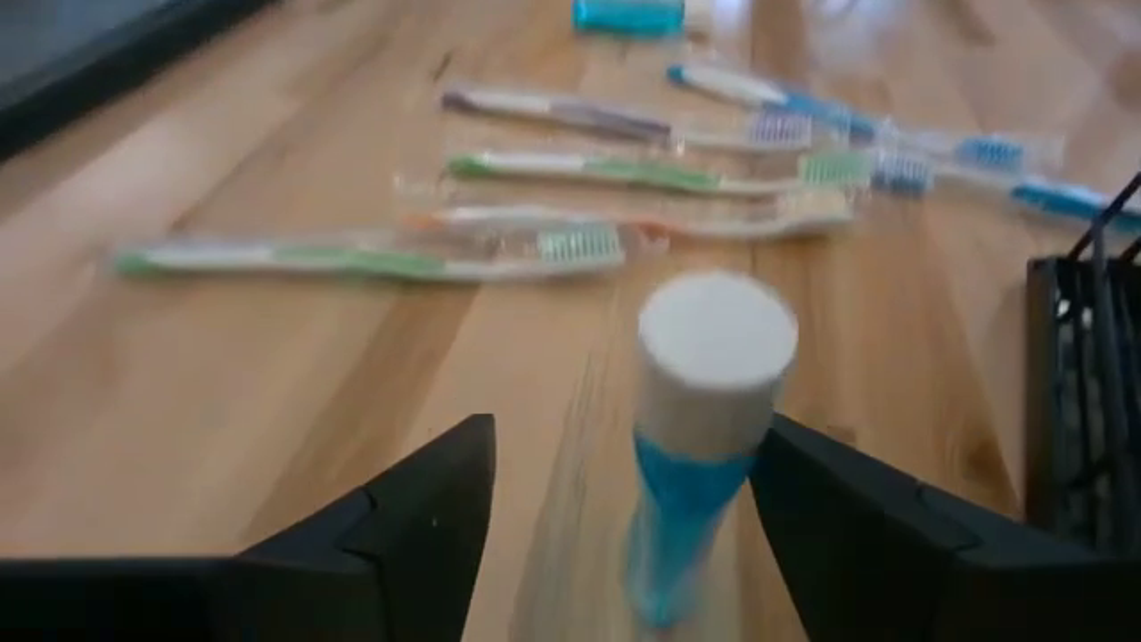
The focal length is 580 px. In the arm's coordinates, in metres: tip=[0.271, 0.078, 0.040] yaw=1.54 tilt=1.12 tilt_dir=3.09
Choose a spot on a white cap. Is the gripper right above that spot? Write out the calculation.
White cap: pixel (715, 320)
Going straight down, the gripper lands at: (627, 427)
Error right in the image ≈ 0.010 m
Error up in the image ≈ -0.004 m
Image right, in the arm's axes = (cos(yaw), sin(yaw)) = (cos(1.54), sin(1.54)) = (0.031, 1.000)
Image up, in the arm's axes = (-sin(yaw), cos(yaw)) = (-1.000, 0.031)
Move = error right × image right + error up × image up = 0.010 × (0.031, 1.000) + (-0.004) × (-1.000, 0.031) = (0.004, 0.010) m
Goal = tip + move = (0.271, 0.078) + (0.004, 0.010) = (0.275, 0.088) m
Distance to move = √(0.004² + 0.010²) = 0.011 m
Lined up (within 0.02 m)? 0.011 < 0.02, so yes
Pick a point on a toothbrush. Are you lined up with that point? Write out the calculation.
Toothbrush: pixel (829, 168)
Going straight down, the gripper lands at: (627, 427)
Error right in the image ≈ 0.108 m
Error up in the image ≈ 0.170 m
Image right, in the arm's axes = (cos(yaw), sin(yaw)) = (cos(1.54), sin(1.54)) = (0.031, 1.000)
Image up, in the arm's axes = (-sin(yaw), cos(yaw)) = (-1.000, 0.031)
Move = error right × image right + error up × image up = 0.108 × (0.031, 1.000) + 0.170 × (-1.000, 0.031) = (-0.167, 0.113) m
Goal = tip + move = (0.271, 0.078) + (-0.167, 0.113) = (0.104, 0.191) m
Distance to move = √((-0.167)² + 0.113²) = 0.202 m
Lined up (within 0.02 m)? 0.202 ≥ 0.02, so no
